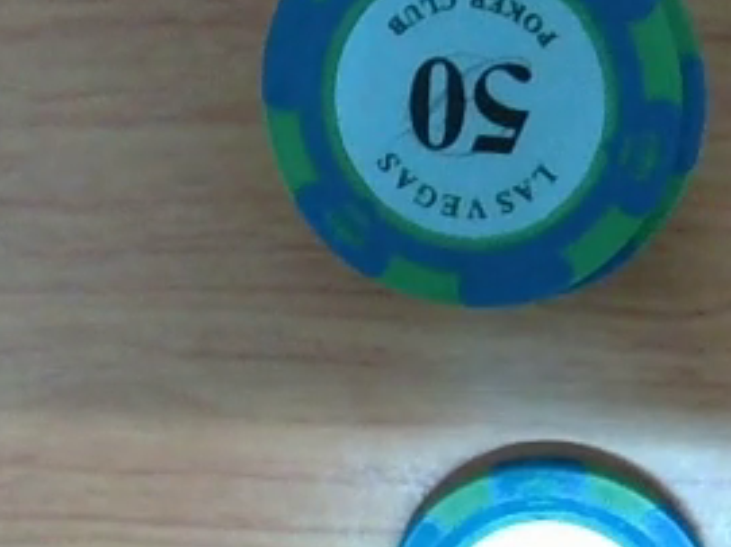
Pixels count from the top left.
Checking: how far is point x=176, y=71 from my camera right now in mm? Approximately 120 mm
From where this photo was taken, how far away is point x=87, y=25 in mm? Approximately 121 mm
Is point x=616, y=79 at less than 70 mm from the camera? No
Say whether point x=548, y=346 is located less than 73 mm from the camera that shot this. No
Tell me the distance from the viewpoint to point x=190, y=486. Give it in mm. Approximately 133 mm
